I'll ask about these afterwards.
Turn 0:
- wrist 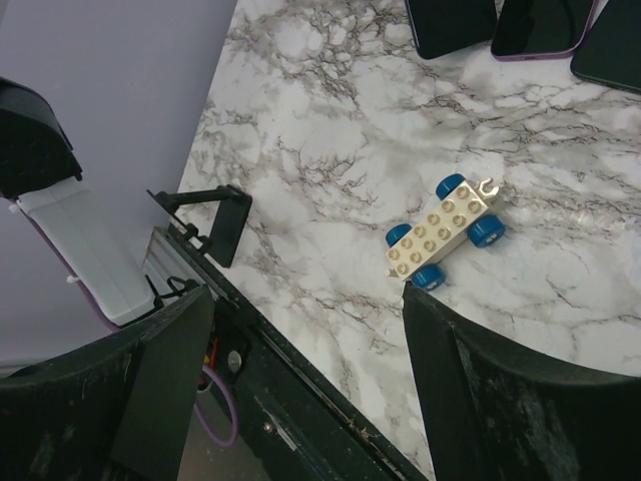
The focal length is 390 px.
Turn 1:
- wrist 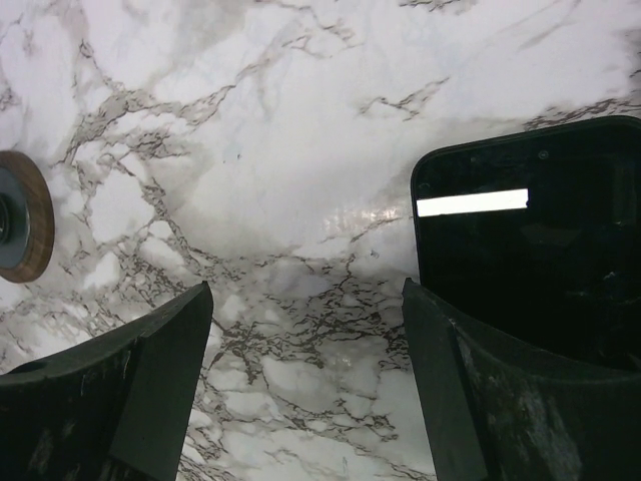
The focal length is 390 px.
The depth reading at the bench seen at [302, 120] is 6.6 in.
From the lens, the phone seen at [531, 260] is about 5.0 in away.
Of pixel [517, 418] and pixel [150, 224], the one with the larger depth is pixel [150, 224].
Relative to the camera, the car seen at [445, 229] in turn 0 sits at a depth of 12.4 in.
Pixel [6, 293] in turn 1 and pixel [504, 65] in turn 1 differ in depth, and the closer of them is pixel [504, 65] in turn 1.
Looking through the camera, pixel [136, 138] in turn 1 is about 8.5 in away.
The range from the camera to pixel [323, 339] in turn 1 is 6.8 in.
